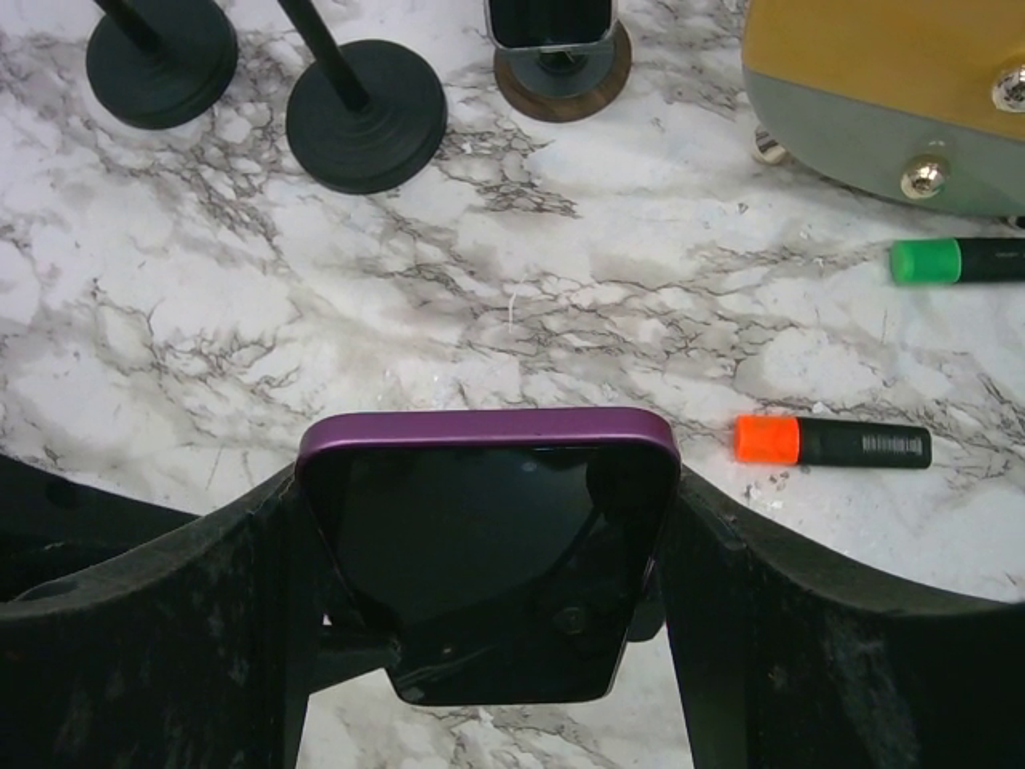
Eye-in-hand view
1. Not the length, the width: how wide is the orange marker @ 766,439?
25 millimetres.
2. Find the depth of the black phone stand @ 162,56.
449 millimetres.
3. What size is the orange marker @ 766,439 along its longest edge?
106 millimetres.
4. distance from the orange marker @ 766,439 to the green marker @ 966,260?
158 millimetres.
